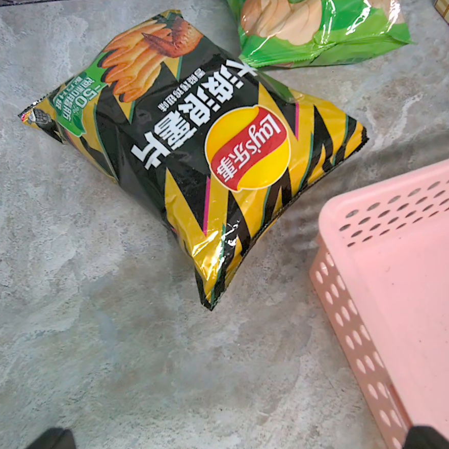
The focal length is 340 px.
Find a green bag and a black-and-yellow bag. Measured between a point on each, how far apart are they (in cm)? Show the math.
Green bag: at (314, 3), depth ≈ 28.9 cm
Black-and-yellow bag: at (212, 143), depth ≈ 22.4 cm
Gap in the image plane ≈ 15.3 cm
Depth gap = 28.9 - 22.4 = 6.5 cm
Straight-line distance = √(gap in the image plane² + depth gap²) = √(15.3² + 6.5²) = 16.6 cm
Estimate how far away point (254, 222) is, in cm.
21.9
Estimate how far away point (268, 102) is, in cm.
23.4
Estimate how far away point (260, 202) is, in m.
0.219
